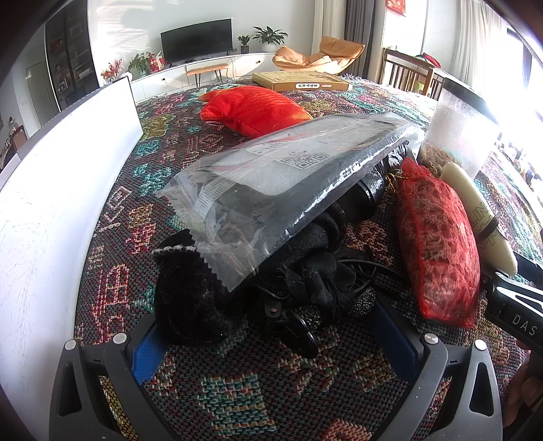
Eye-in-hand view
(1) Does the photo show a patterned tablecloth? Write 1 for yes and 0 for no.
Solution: 1
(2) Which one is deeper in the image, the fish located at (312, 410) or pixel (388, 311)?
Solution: not in frame
